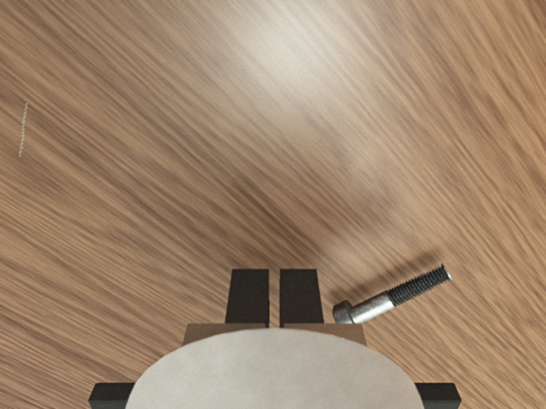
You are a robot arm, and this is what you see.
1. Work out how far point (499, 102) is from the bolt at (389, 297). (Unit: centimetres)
8.3 centimetres
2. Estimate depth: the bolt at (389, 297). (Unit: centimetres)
15.4 centimetres
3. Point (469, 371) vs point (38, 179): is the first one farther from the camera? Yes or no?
Yes
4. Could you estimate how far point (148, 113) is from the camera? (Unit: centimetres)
12.5 centimetres
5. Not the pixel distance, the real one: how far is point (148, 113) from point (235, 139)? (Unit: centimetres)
3.0 centimetres
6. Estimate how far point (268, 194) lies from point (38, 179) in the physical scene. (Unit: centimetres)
8.5 centimetres
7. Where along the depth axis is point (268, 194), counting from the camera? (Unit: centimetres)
14.0 centimetres
